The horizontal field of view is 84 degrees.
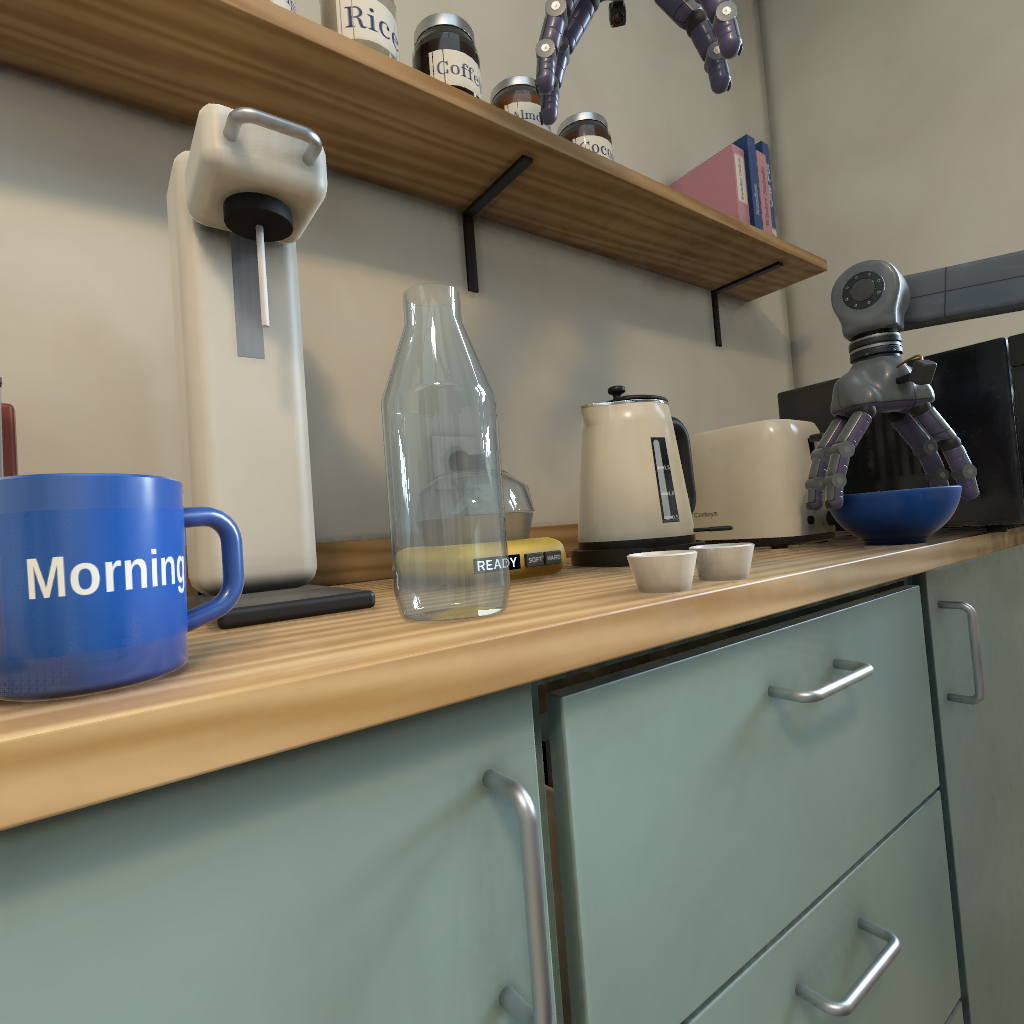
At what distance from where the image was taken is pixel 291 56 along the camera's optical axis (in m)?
0.63

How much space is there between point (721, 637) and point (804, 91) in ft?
5.01

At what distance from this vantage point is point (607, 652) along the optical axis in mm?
352

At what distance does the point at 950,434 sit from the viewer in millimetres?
722

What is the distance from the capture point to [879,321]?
0.73 meters

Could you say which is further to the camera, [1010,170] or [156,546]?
[1010,170]

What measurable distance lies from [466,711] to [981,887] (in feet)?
2.88

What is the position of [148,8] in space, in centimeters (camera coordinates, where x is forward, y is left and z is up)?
(55.9, 35.7, 49.5)

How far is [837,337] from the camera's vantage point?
4.856ft

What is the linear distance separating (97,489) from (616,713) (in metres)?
0.32

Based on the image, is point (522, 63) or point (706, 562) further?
point (522, 63)

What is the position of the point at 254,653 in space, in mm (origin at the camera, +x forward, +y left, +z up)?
(307, 139, -76)

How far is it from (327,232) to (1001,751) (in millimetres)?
1249

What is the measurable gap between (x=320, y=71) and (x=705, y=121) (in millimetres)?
1134

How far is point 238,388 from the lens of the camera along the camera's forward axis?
0.54 metres

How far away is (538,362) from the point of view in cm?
103.0

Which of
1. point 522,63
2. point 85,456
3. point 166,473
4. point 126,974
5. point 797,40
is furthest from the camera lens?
point 797,40

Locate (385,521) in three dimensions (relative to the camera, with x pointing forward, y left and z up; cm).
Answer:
(83.3, 18.5, -1.4)

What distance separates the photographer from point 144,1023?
0.725ft

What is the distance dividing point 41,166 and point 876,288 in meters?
0.99

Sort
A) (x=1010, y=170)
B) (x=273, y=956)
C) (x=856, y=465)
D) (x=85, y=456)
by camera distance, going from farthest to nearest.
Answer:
(x=1010, y=170) > (x=856, y=465) > (x=85, y=456) > (x=273, y=956)

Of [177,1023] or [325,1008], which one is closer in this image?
[177,1023]

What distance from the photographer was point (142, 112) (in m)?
0.69
